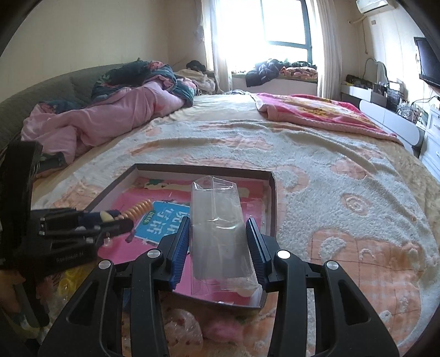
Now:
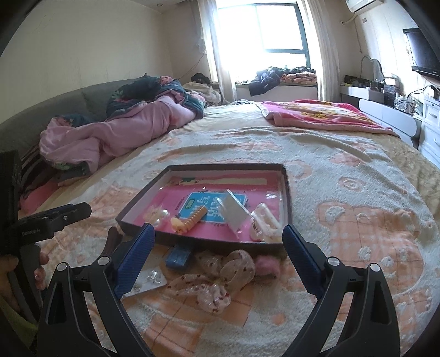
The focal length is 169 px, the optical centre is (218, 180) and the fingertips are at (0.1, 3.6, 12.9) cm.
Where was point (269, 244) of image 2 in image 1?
[238, 306]
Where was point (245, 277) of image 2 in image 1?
[190, 350]
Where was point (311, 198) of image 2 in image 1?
[304, 222]
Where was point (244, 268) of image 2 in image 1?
[186, 342]
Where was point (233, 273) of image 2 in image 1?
[175, 342]
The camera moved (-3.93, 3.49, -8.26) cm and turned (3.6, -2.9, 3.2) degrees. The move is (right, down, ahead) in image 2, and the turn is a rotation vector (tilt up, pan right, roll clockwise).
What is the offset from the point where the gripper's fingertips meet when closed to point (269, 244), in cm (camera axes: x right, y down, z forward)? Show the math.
Match in image 1: (238, 306)
Lens distortion: too large to triangulate
Estimated depth ≈ 18.9 cm
Right of the camera ≈ 6.3 cm
Down from the camera ≈ 7.8 cm
Offset = (right, down, depth) - fingertips = (6.3, 7.8, 18.9) - (0.1, 3.6, 12.9) = (6.2, 4.2, 6.0) cm
Between the fingers? no
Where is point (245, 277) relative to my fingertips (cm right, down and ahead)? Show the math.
Match in image 1: (190, 350)
Lens distortion: too large to triangulate
Estimated depth ≈ 15.3 cm
Right of the camera ≈ 2.9 cm
Down from the camera ≈ 10.1 cm
Offset = (right, down, depth) - fingertips = (2.9, 10.1, 15.3) - (0.1, 3.6, 12.9) = (2.8, 6.5, 2.4) cm
Between the fingers? no
